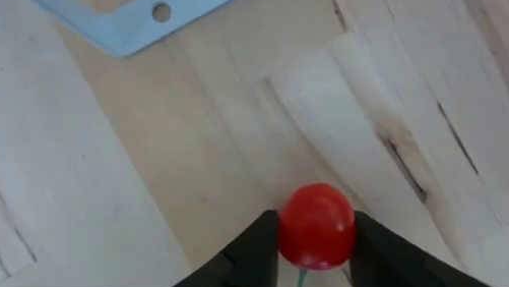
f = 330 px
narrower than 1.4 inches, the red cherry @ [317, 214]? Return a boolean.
true

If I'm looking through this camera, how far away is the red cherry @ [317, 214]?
4 inches

